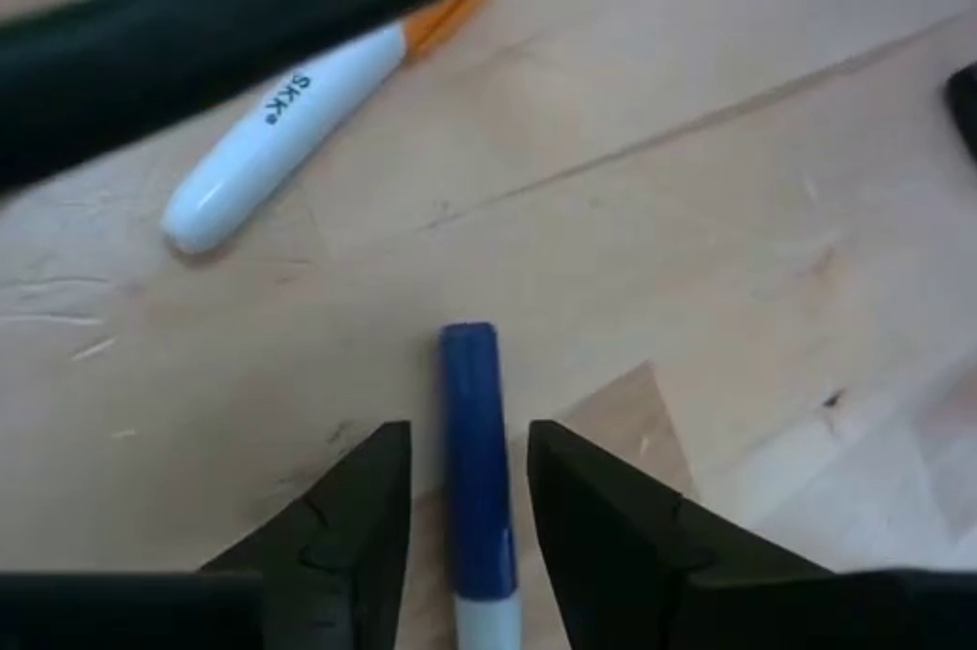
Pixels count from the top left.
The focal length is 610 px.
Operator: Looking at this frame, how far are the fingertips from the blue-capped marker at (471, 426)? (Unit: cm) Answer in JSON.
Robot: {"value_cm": 2.0}
